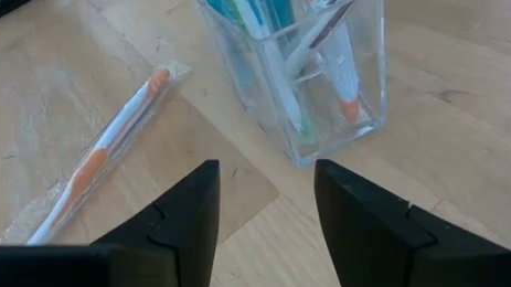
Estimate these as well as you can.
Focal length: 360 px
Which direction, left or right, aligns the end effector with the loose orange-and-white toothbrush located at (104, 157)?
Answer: The loose orange-and-white toothbrush located at (104, 157)? left.
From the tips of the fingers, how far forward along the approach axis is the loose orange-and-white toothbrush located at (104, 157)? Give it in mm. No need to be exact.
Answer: Roughly 107 millimeters ahead of the tips.
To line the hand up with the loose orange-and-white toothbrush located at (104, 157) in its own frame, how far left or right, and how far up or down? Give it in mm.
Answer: Move the gripper 92 millimeters to the left and 50 millimeters down.
